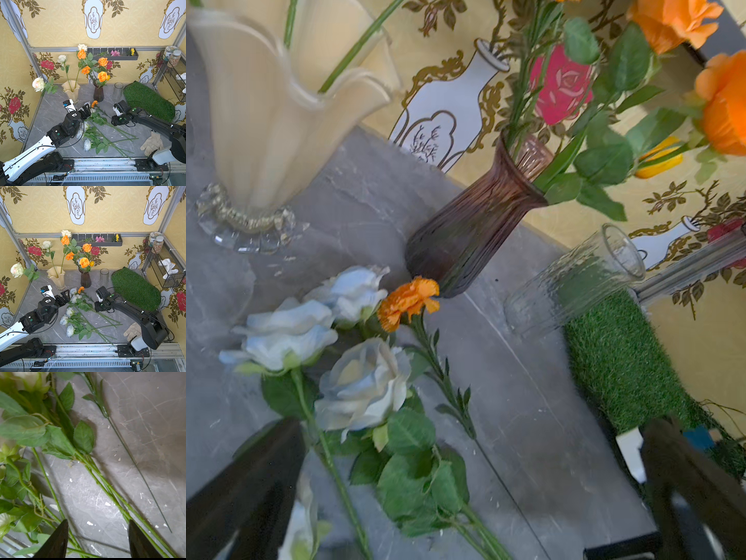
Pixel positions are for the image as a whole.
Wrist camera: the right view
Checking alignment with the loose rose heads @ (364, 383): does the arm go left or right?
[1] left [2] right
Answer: [1]
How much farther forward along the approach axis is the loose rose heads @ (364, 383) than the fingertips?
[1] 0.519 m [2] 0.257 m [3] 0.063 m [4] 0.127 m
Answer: [4]
